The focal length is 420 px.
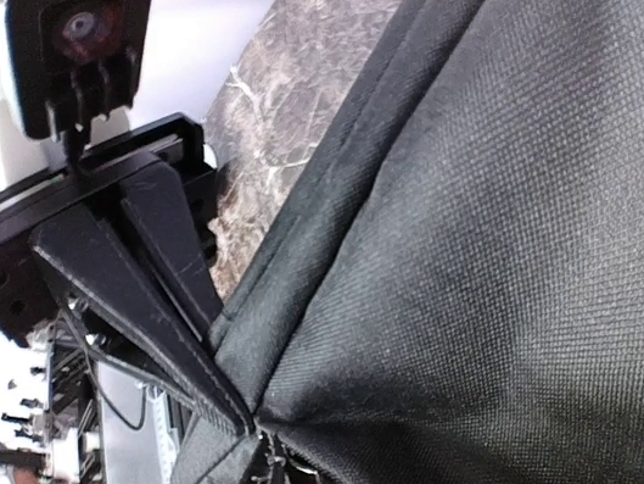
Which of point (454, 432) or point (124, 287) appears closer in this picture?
point (454, 432)

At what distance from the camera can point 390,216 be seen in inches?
2.77

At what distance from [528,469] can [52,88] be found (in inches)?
5.19

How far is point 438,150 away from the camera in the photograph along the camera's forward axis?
0.062 m

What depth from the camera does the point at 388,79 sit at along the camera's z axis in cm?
7.6

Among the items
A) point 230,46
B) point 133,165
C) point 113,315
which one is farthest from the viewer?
point 230,46

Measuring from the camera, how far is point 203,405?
0.338 ft

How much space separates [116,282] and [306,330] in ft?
0.181

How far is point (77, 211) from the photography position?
0.357ft

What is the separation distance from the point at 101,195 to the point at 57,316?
0.176ft

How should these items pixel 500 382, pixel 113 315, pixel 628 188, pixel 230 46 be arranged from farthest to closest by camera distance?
pixel 230 46 → pixel 113 315 → pixel 500 382 → pixel 628 188

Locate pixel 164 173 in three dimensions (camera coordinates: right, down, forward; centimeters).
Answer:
(-5.0, -2.2, 12.7)

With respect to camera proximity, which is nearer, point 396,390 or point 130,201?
point 396,390

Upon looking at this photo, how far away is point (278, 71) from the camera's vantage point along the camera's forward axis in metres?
0.384

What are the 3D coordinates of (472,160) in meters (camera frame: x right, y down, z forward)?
(0.022, -0.012, 0.058)

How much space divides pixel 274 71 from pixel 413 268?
14.64 inches

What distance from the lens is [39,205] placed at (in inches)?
4.21

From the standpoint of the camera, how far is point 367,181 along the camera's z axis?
0.256 feet

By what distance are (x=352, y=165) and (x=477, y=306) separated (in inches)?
1.40

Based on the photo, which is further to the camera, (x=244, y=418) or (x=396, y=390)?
(x=244, y=418)

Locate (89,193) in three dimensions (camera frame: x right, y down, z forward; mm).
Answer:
(-71, -15, 114)

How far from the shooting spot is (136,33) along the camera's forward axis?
0.088 metres

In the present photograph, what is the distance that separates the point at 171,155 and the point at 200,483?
0.391ft
